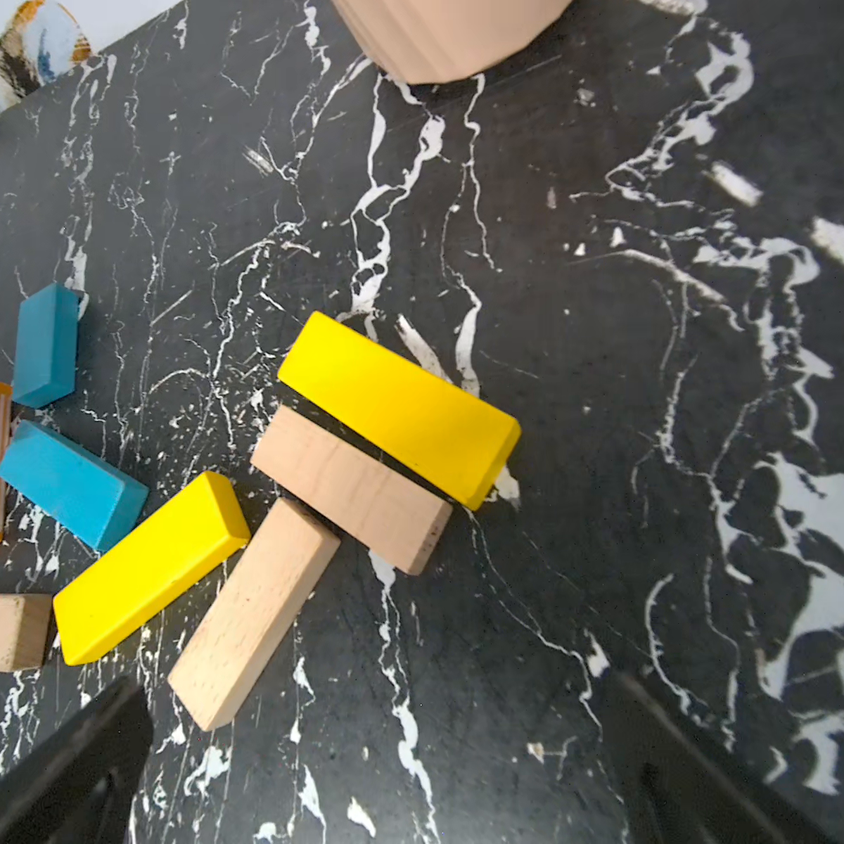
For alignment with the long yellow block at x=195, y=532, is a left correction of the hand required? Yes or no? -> Yes.
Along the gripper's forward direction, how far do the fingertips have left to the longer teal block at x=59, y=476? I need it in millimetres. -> About 127 mm.
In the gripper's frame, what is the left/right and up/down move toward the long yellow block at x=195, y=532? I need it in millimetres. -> The alignment correction needed for the long yellow block at x=195, y=532 in the gripper frame is 74 mm to the left and 29 mm down.
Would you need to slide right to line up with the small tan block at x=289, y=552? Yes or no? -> No.
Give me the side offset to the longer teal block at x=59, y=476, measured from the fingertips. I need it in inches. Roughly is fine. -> Roughly 6 in to the left for the longer teal block at x=59, y=476.
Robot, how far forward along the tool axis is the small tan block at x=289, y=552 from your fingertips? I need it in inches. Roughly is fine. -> 3 in more.
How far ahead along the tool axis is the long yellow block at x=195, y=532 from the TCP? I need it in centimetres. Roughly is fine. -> 9 cm more.
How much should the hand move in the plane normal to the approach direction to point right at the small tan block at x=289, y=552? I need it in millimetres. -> The sideways and vertical offset from the gripper's axis to the small tan block at x=289, y=552 is 33 mm to the left and 24 mm down.
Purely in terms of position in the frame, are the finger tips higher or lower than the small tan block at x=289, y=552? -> In the frame, the finger tips appear lower than the small tan block at x=289, y=552.
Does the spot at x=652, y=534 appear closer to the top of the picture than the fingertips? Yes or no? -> Yes.
